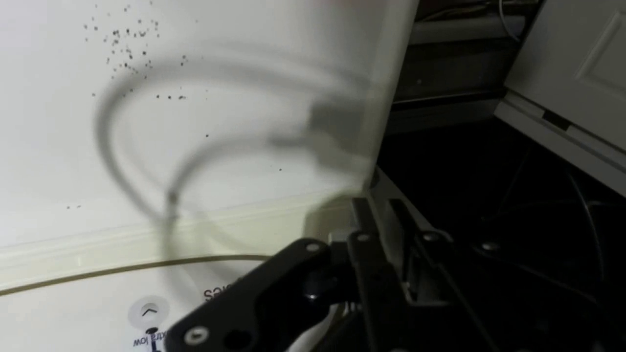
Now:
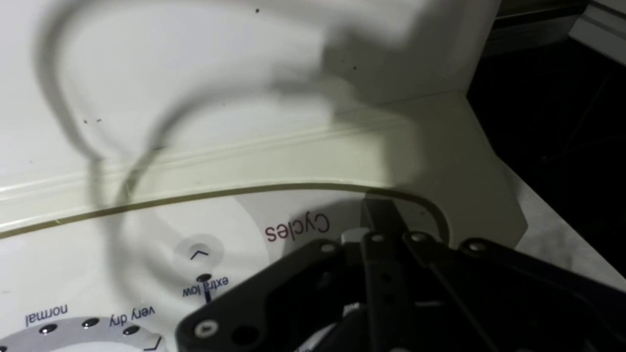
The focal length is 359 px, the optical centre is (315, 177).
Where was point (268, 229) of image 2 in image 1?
[206, 291]
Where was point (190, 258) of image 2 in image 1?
[141, 315]
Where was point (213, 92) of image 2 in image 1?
[172, 185]
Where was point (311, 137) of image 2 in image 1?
[246, 217]
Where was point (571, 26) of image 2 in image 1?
[495, 107]
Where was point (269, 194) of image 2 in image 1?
[210, 263]
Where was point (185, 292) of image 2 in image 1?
[135, 342]
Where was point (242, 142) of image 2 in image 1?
[191, 221]
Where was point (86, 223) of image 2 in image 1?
[59, 286]
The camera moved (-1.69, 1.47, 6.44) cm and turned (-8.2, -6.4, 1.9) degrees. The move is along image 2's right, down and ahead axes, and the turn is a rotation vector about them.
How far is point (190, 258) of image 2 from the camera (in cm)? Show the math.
Same point in image 1: (141, 315)
Lens distortion: small
Without the rotation = (141, 315) rotated by (8.2, 6.4, -1.9) degrees = (198, 259)
Shift in x = 198 − 190 = 8 px, too small to triangulate
Depth ≈ 15.8 cm
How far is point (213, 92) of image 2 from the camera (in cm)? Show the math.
Same point in image 1: (172, 185)
Lens distortion: small
Without the rotation = (172, 185) rotated by (8.2, 6.4, -1.9) degrees = (215, 138)
Shift in y = 138 − 92 = 46 px
Pixels from centre = 138 − 177 = -39 px
Depth = (focal length × move down − pixels from centre × move ahead) ÷ shift = (359 × 1.47 − (-39) × 6.44) ÷ 46 = (527.73 − (-251.16)) ÷ 46 = 778.89 ÷ 46 = 16.9 cm
